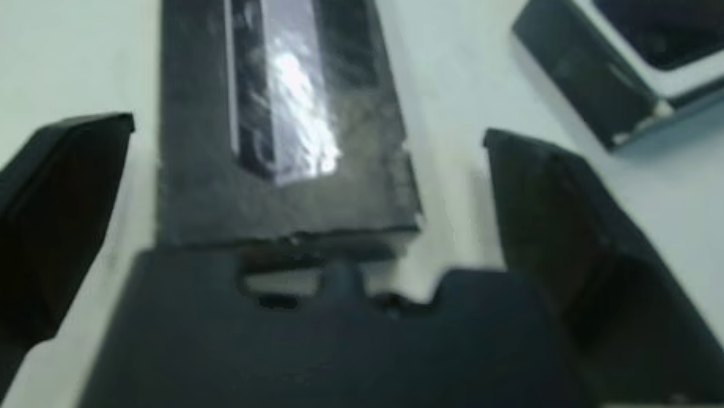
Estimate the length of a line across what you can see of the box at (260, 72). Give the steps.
Physical size ≈ 5.3 cm
Edges: (163, 77), (389, 66)
Size in pixels = √((389 − 163)² + (77 − 66)²) = 226 px
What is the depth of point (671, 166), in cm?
12.8
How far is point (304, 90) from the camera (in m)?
0.106
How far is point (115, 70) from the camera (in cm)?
14.1
